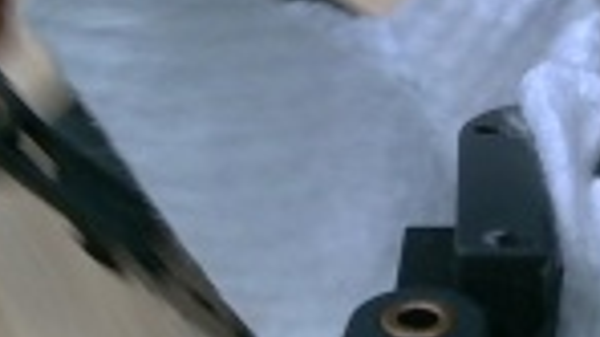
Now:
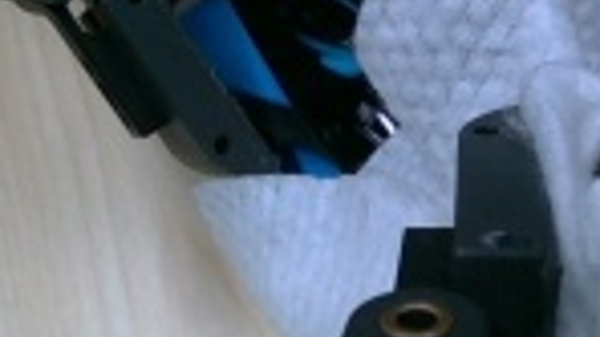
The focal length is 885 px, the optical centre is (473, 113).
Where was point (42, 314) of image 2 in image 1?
out of view
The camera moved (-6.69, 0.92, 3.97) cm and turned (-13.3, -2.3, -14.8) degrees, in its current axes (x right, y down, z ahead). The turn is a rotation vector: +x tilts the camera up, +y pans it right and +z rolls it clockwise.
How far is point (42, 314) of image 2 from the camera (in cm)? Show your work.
Match in image 1: out of view, so can't triangulate
Depth ≈ 16.8 cm
